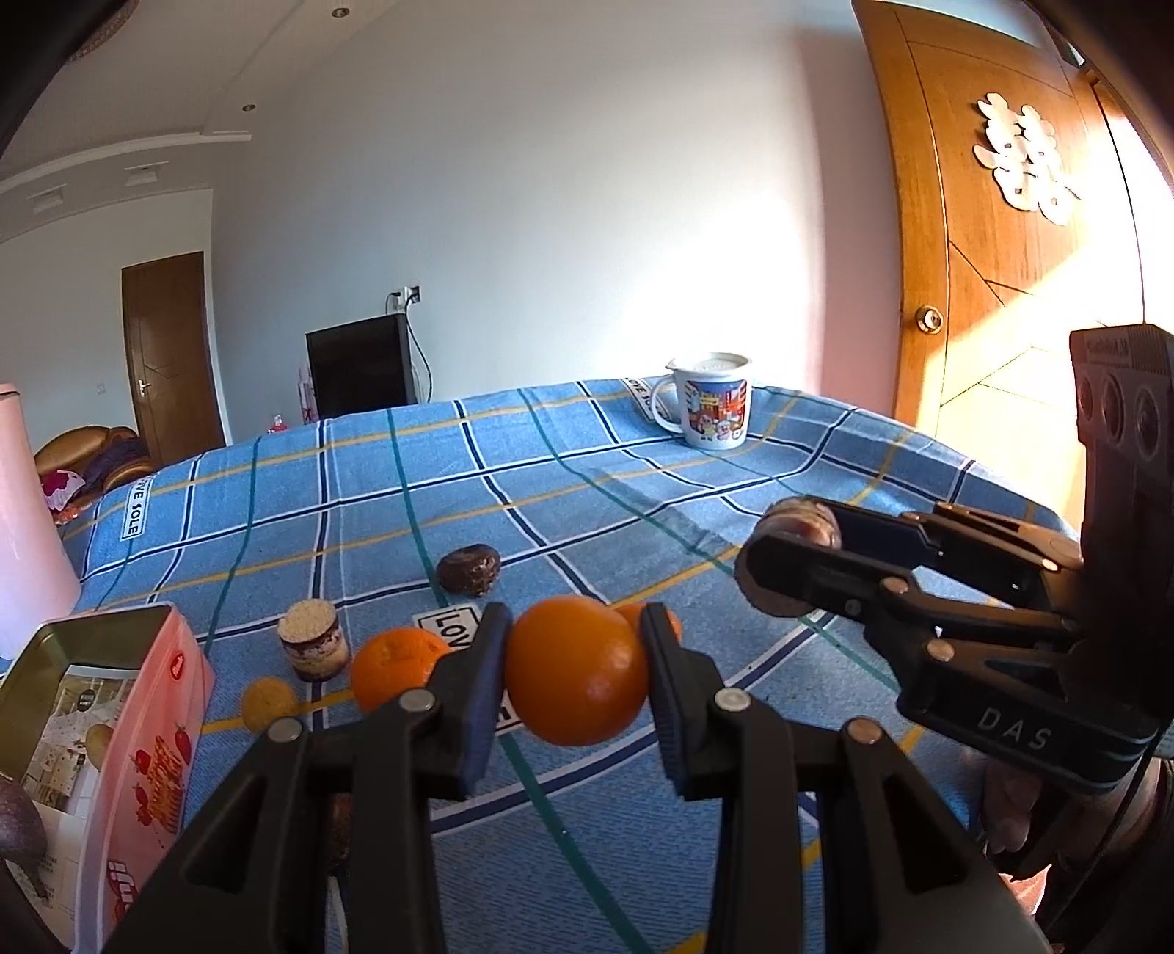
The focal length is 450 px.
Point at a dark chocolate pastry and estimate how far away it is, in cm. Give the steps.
Pixel: (469, 569)
Endpoints: (435, 570), (499, 570)
Apparent size = 499 - 435 = 64 px
Real size ≈ 3.7 cm
Distance = focal length * real size / apparent size = 450 * 3.7 / 64 = 26.0 cm
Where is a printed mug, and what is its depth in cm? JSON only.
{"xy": [708, 400], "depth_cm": 46.1}
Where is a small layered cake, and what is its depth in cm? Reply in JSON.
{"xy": [312, 641], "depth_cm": 17.6}
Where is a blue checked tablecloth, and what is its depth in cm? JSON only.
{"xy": [587, 500], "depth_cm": 36.9}
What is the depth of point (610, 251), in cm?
118.4
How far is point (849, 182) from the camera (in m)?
0.748
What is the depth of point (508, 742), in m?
0.159
